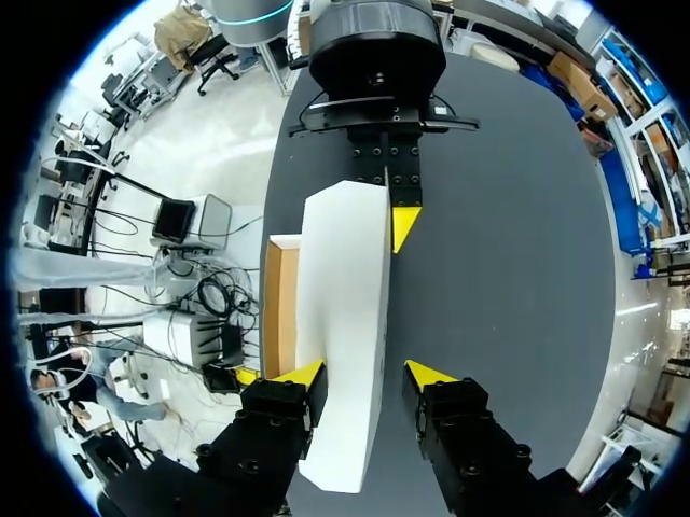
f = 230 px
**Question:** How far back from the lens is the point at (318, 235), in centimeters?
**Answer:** Looks like 11.4 cm.

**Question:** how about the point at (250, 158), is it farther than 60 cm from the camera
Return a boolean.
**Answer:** true

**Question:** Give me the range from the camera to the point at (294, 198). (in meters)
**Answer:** Roughly 0.296 m.

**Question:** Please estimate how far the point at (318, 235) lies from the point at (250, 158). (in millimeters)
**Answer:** Roughly 1339 mm.

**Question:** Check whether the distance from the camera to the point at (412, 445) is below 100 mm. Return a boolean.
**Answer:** false

